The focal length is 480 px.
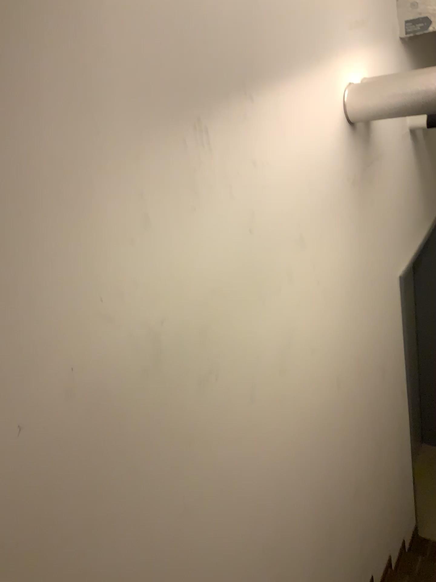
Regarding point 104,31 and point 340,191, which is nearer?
point 104,31

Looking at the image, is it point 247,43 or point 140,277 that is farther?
point 247,43

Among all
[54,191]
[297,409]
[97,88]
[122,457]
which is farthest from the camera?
[297,409]

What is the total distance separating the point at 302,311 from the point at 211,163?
0.68 meters

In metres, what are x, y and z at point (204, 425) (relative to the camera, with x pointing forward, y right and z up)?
(1.23, -0.03, -0.36)

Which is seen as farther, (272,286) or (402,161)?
(402,161)

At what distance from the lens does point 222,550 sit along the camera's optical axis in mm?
1325

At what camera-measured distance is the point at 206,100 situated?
115 centimetres

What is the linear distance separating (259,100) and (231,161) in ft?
0.75

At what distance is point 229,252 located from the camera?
1273 mm

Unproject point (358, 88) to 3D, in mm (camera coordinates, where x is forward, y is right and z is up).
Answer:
(1869, 549, 757)

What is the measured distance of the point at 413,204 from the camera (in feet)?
9.34

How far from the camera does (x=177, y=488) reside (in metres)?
1.15

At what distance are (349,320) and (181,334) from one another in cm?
111

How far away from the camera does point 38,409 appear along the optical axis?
82cm

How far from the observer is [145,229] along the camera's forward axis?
101 centimetres

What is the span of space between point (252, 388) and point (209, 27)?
3.14ft

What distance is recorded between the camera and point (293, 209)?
1557 mm

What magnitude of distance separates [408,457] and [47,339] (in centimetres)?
310

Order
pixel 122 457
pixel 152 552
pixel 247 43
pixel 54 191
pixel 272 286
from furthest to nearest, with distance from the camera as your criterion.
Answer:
pixel 272 286
pixel 247 43
pixel 152 552
pixel 122 457
pixel 54 191

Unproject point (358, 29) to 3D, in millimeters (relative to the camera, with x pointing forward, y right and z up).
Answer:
(1930, 567, 1018)

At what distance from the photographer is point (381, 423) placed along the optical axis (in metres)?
2.56

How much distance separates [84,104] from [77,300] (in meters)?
0.35
